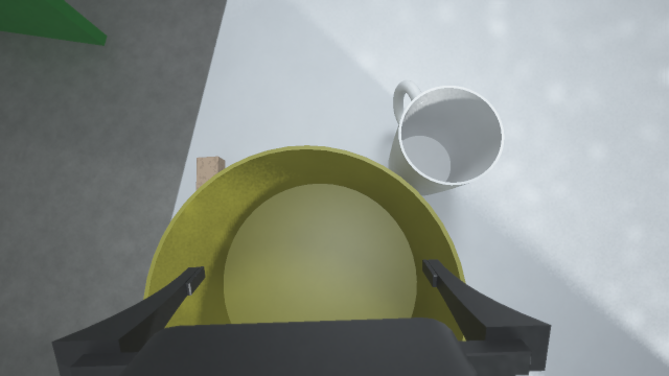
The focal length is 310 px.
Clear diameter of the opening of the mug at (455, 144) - 7 cm
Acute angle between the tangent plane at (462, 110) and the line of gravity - 2 deg
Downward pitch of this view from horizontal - 81 deg
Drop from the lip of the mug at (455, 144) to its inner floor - 10 cm
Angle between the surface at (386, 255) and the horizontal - 0 deg
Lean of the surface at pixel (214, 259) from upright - 3 deg
